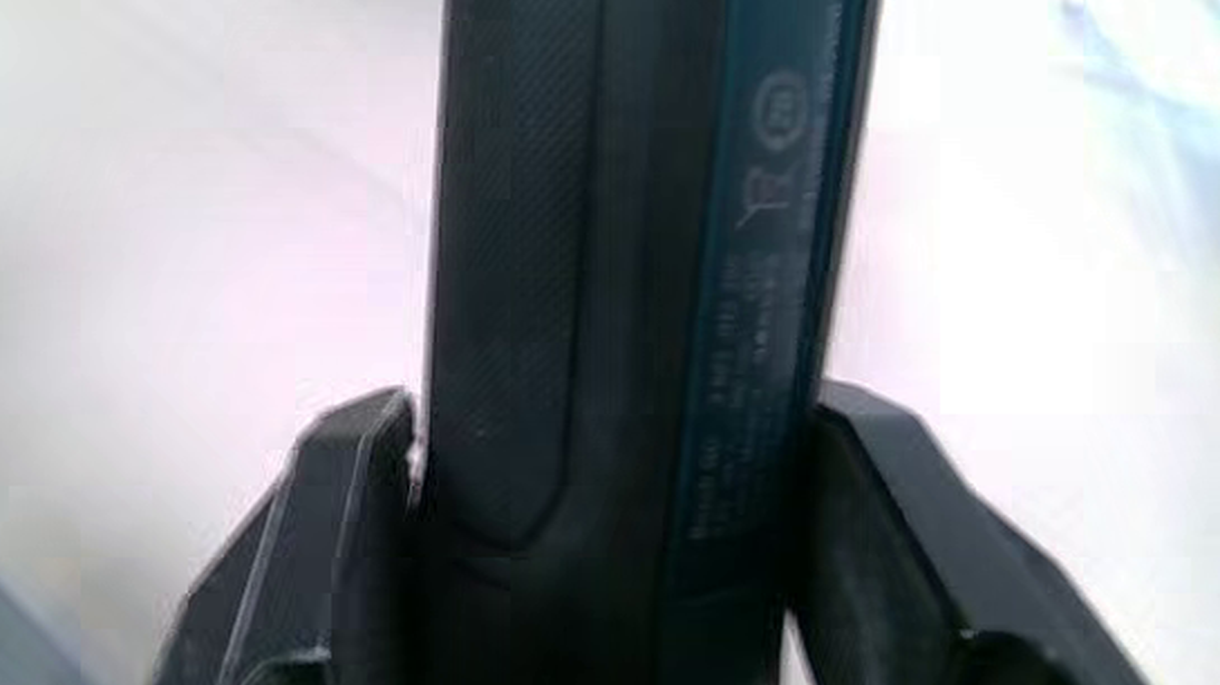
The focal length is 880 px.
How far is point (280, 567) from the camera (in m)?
0.064
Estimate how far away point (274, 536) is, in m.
0.066
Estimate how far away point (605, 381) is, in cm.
6.8
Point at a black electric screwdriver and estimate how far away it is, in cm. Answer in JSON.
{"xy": [661, 7], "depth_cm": 6.1}
